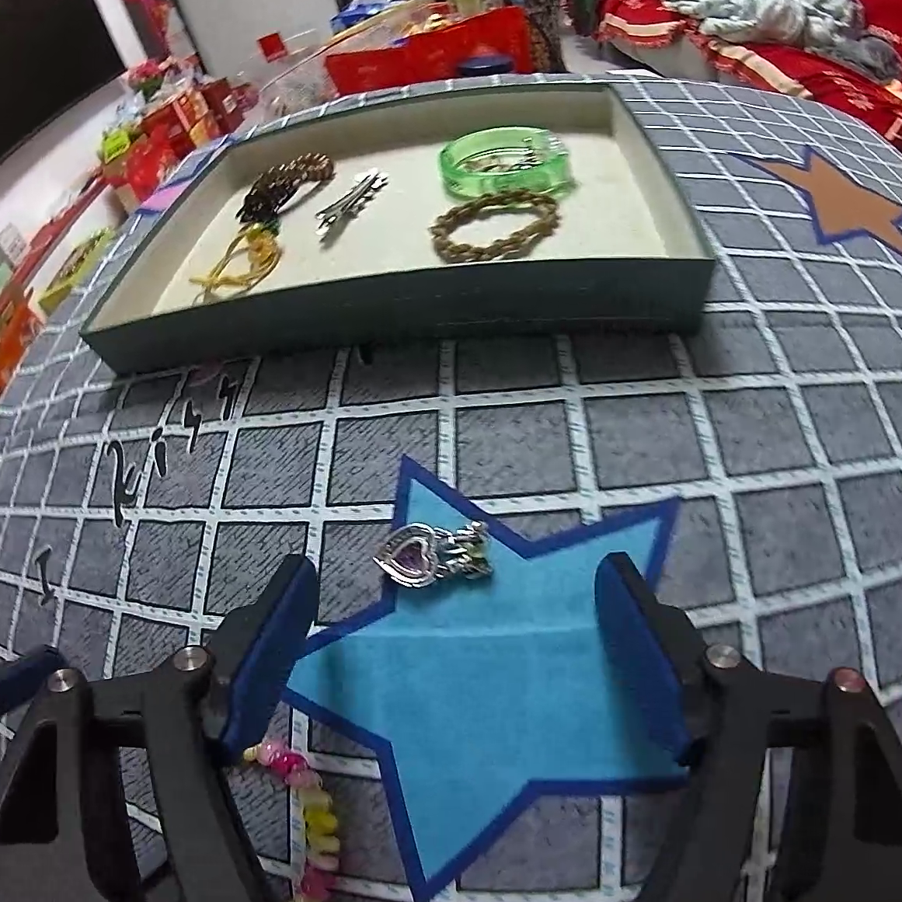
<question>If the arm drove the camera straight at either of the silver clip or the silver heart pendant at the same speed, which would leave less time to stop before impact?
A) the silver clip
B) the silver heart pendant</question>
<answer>B</answer>
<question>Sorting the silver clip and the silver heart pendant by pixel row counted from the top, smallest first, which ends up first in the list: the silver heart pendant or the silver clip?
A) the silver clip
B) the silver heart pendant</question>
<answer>A</answer>
